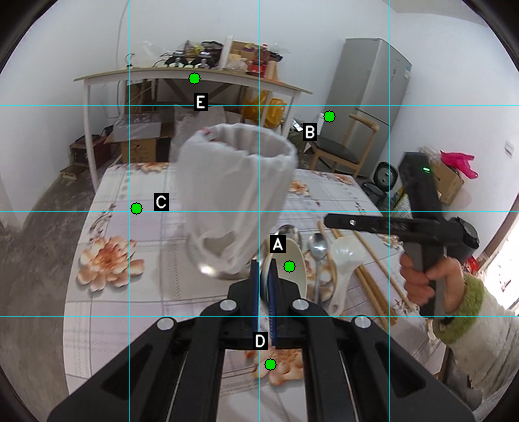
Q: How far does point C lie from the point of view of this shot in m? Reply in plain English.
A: Point C sits about 0.301 m away.
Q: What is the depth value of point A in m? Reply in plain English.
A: Maybe 0.157 m.
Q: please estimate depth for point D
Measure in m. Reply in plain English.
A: 0.173 m from the camera.
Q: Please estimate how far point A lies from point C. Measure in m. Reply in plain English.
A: About 0.285 m, straight-line.
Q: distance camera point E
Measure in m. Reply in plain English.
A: 0.693 m, roughly.
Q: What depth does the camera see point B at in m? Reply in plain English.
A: That's 1.994 m.
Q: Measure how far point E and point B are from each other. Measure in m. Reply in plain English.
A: Straight line: 1.789 m.
